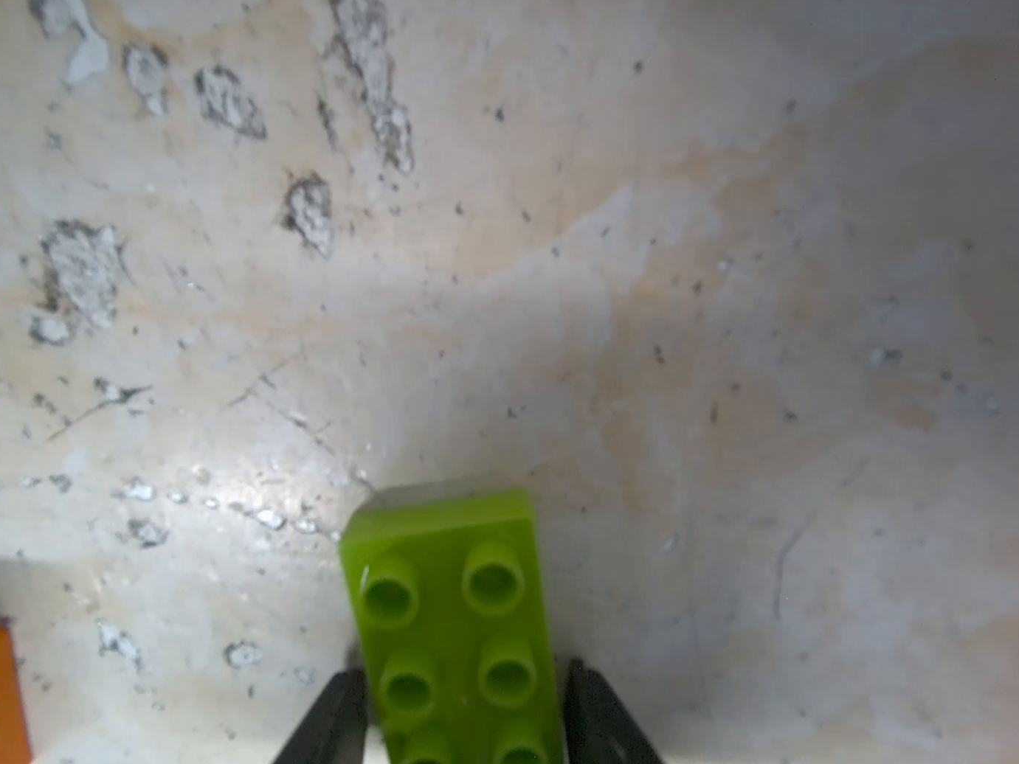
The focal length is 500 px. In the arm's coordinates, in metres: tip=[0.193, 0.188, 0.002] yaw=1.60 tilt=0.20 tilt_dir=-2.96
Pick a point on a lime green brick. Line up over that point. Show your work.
Lime green brick: at (449, 599)
Going straight down, the gripper lands at: (450, 700)
Gap right in the image ~ 0.000 m
Gap up in the image ~ 0.029 m
Image right, in the arm's axes = (cos(yaw), sin(yaw)) = (cos(1.60), sin(1.60)) = (-0.029, 1.000)
Image up, in the arm's axes = (-sin(yaw), cos(yaw)) = (-1.000, -0.029)
Move = gap right * image right + gap up * image up = 0.000 * (-0.029, 1.000) + 0.029 * (-1.000, -0.029) = (-0.029, -0.001) m
New position = tip + move = (0.193, 0.188) + (-0.029, -0.001) = (0.164, 0.187) m
Length of the move = sqrt((-0.029)**2 + (-0.001)**2) = 0.029 m
Lined up before the move (within 0.02 m)? 0.029 >= 0.02, so no
